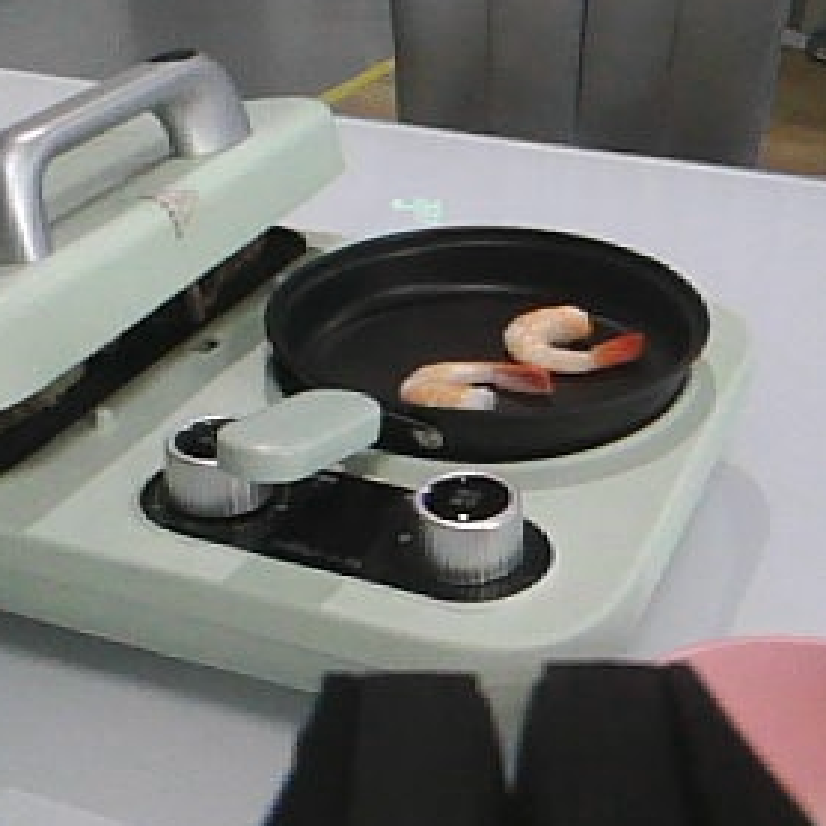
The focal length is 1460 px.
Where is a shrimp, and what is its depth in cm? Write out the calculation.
Position in the image: (533, 337)
Endpoints: (506, 340), (643, 340)
Size in the image = 643 - 506 = 137 px
True size ≈ 5.2 cm
Distance = focal length × true size / size in the image = 1460 × 5.2 / 137 = 55.4 cm
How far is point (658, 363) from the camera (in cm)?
54.1
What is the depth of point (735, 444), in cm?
61.1
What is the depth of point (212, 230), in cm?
53.0
